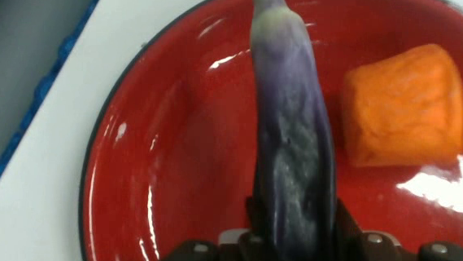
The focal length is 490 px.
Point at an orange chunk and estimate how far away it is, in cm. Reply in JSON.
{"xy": [404, 108], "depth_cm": 23.0}
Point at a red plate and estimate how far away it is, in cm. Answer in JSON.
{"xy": [165, 170], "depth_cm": 28.0}
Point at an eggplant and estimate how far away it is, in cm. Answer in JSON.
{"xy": [290, 145], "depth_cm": 15.2}
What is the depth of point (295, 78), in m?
0.153
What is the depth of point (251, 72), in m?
0.291
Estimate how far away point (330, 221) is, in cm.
15.2
